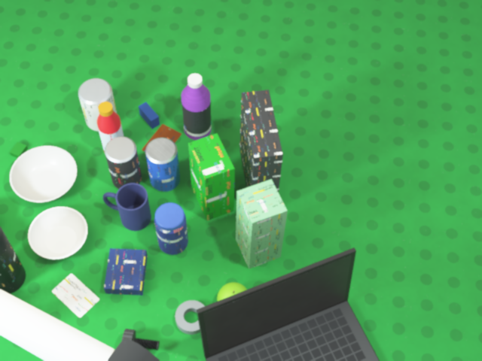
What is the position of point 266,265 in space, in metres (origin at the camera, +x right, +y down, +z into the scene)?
(0.054, 0.177, 1.533)

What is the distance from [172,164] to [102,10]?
23.02 inches

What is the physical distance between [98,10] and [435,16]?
0.874m

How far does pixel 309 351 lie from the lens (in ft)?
4.678

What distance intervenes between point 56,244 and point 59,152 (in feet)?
0.704

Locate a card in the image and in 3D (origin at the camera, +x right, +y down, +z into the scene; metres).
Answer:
(75, 295), at (-0.335, 0.234, 1.489)

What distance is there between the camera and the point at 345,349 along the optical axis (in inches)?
56.24

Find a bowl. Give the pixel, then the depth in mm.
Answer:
(43, 174), 1633 mm

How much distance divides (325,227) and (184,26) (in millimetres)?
659

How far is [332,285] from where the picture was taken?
4.593 feet

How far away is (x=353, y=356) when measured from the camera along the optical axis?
1421 millimetres

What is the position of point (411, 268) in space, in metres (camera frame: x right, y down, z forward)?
(0.356, 0.183, 1.535)

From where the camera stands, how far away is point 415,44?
1855mm

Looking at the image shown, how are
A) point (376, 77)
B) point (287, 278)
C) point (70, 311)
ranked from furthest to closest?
point (376, 77), point (70, 311), point (287, 278)

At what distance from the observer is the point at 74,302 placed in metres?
1.481

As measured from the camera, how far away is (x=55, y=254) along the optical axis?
5.014ft

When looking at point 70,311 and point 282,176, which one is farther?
point 282,176

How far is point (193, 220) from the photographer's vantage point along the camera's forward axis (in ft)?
5.196

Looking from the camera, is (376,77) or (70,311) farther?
(376,77)
